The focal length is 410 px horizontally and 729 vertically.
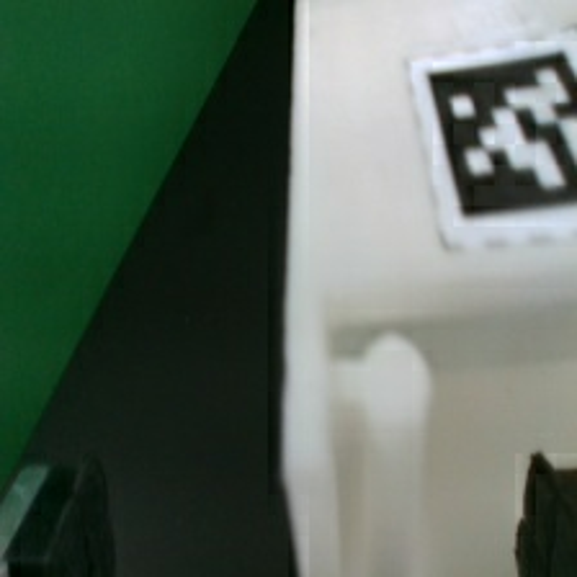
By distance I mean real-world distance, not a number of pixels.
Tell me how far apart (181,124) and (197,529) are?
0.204 meters

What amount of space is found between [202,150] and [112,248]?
0.275ft

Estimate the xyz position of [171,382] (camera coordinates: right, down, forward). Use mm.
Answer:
(-66, 30, 222)

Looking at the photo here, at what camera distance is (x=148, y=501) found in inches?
7.60

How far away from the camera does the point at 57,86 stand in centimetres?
23.1

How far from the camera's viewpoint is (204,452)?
201mm

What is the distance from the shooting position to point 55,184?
230 millimetres

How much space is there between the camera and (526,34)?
0.064 m

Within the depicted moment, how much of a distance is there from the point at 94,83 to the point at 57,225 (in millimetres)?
55

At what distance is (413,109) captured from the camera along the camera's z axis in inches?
2.34

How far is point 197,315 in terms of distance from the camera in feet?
0.792

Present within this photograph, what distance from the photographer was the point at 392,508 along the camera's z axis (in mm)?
46

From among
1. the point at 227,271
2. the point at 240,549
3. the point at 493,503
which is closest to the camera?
the point at 493,503

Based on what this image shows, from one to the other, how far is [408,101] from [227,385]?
0.560 feet

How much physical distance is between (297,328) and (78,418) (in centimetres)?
21.4

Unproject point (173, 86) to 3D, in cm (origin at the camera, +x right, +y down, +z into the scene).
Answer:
(-9.3, -8.7, 32.0)

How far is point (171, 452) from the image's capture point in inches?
8.01

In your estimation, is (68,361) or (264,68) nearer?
(68,361)

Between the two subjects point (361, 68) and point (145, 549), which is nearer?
point (361, 68)

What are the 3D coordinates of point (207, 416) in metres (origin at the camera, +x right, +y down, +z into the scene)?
(-0.044, 0.038, 0.210)

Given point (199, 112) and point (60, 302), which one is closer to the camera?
point (60, 302)

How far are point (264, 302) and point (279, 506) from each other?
76 millimetres

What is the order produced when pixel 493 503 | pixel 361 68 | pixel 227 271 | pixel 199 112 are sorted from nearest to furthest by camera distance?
pixel 361 68 → pixel 493 503 → pixel 227 271 → pixel 199 112
